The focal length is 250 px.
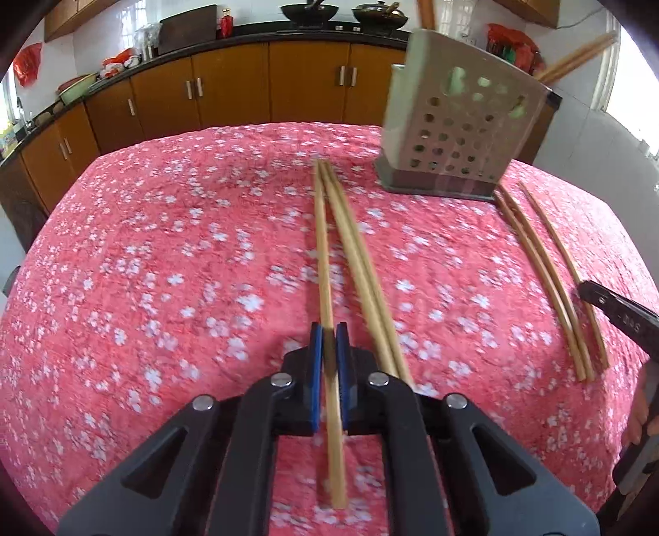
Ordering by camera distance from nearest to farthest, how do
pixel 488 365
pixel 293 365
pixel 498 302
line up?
pixel 293 365
pixel 488 365
pixel 498 302

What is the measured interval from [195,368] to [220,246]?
8.4cm

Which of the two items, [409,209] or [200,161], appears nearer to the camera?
[409,209]

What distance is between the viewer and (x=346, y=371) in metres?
0.084

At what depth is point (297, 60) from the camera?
0.890 m

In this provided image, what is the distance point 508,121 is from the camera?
14.7 cm

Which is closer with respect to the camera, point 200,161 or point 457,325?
point 457,325

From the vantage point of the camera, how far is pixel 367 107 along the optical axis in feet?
3.732

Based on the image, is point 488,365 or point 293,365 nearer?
point 293,365

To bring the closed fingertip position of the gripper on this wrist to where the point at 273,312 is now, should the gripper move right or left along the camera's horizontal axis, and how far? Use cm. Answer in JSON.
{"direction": "left", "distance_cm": 3.0}

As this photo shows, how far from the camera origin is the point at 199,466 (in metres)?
0.043

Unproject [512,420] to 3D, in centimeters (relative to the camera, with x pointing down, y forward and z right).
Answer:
(9.0, 10.1, 11.0)

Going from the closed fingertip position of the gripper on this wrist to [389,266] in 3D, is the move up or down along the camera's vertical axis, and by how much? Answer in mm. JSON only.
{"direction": "up", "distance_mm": 36}

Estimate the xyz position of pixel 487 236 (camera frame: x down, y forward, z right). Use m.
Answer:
(-0.028, 0.190, 0.139)

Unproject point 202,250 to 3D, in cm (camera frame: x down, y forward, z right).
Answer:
(-1.3, 16.1, -8.8)

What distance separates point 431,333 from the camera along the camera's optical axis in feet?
0.445

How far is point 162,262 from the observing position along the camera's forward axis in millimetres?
151

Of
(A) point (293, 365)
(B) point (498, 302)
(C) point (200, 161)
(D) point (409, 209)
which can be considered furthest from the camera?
(C) point (200, 161)

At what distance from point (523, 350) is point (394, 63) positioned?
135.7 centimetres

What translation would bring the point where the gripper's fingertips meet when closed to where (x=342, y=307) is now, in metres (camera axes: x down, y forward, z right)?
(-0.013, 0.012, 0.008)

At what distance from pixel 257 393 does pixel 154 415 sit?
0.083 metres

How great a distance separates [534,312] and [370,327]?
13.8 centimetres

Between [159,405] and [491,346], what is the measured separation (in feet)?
0.645

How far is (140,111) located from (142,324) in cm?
149.3

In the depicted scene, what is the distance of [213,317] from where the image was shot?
132 millimetres

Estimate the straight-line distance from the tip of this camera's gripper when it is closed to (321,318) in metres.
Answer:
0.011

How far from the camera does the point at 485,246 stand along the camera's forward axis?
7.17 inches
